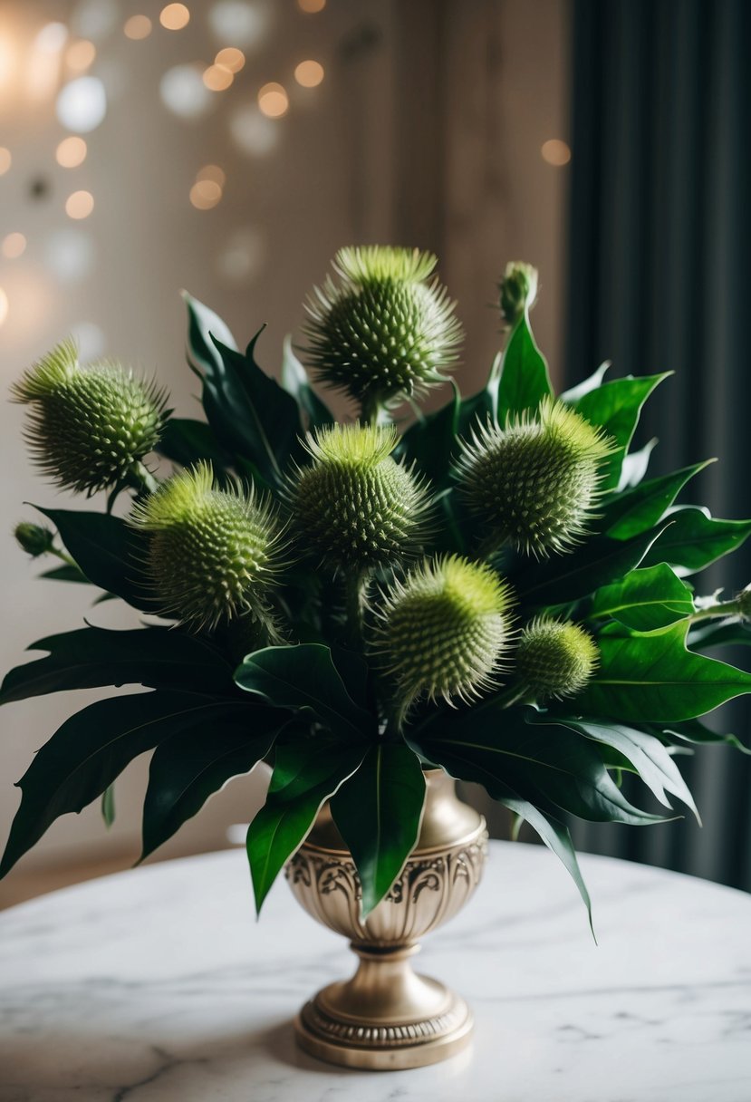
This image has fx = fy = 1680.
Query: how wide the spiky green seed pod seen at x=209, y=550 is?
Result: 92 millimeters
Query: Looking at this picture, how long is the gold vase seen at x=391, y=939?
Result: 183 millimeters
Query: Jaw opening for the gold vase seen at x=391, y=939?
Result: 115 millimeters
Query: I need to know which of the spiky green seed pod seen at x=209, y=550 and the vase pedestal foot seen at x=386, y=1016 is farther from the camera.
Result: The vase pedestal foot
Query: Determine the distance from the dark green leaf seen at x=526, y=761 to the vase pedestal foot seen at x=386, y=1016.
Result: 206 millimeters
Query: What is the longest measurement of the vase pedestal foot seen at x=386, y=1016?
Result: 107 millimeters
